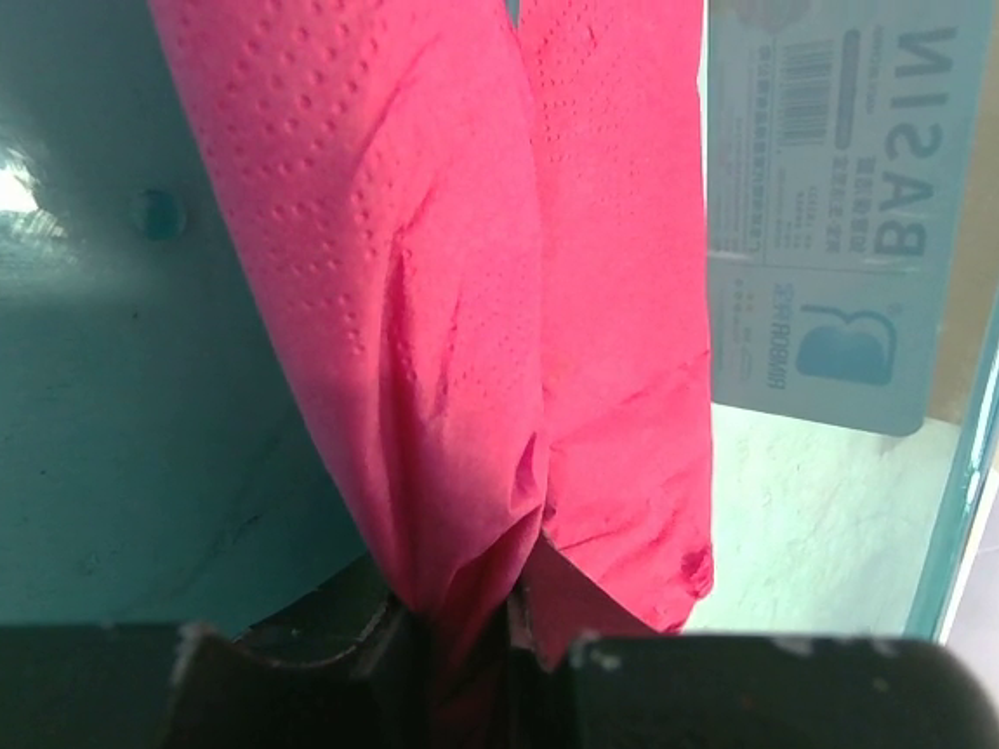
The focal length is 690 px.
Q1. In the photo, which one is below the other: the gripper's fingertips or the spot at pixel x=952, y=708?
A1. The spot at pixel x=952, y=708

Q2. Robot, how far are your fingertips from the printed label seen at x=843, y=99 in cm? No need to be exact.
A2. Approximately 11 cm

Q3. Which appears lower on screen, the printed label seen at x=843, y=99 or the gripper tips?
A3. The gripper tips

